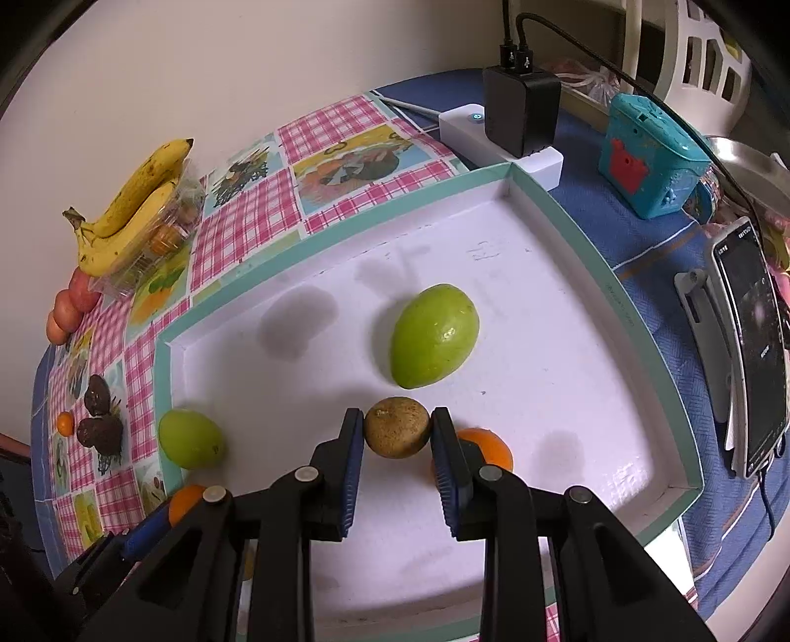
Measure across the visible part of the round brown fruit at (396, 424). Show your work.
True span ≈ 2.4 cm
Opposite edges: (396, 396), (396, 458)
Span in the image = 458 − 396 = 62 px
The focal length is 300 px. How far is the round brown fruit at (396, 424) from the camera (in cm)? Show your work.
Distance from the camera = focal length × true span / span in the image = 300 × 2.4 / 62 = 11.6 cm
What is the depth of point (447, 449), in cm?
8.9
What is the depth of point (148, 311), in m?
0.240
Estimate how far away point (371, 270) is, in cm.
19.0
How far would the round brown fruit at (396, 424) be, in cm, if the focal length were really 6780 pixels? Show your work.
Distance from the camera = focal length × true span / span in the image = 6780 × 2.4 / 62 = 262.5 cm
